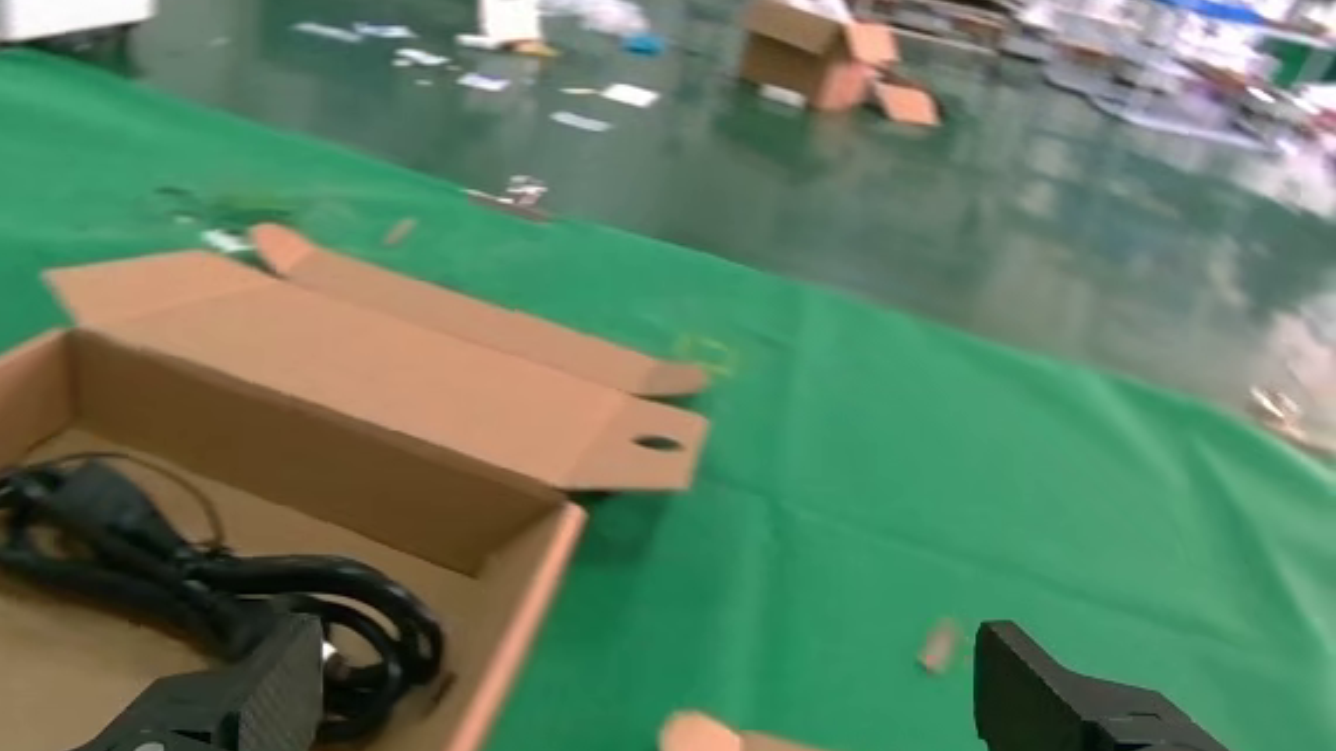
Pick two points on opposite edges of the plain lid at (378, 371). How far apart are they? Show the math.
True span ≈ 32.1 cm
Edges: (69, 269), (691, 474)
Span in the image = √((691 - 69)² + (474 - 269)²) = 655 px
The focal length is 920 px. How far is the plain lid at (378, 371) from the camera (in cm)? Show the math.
Depth = focal length · true span / span in the image = 920 · 32.1 / 655 = 45.1 cm
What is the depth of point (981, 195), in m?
3.711
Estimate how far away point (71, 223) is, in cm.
58.2
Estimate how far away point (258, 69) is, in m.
3.352
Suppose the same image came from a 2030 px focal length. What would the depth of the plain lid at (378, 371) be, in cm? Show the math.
Depth = focal length · true span / span in the image = 2030 · 32.1 / 655 = 99.5 cm
